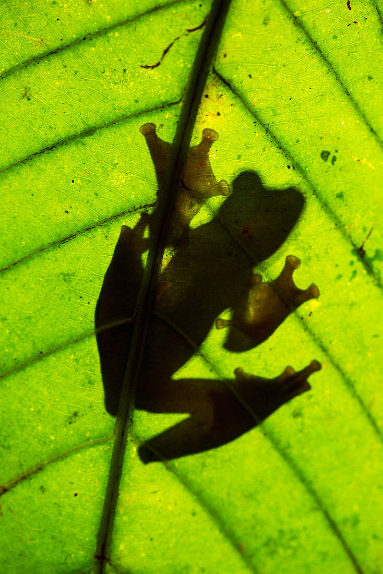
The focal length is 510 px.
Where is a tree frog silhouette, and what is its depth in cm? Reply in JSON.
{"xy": [201, 305], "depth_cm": 7.9}
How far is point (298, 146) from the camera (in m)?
0.080
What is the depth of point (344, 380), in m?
0.082
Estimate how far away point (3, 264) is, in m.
0.081
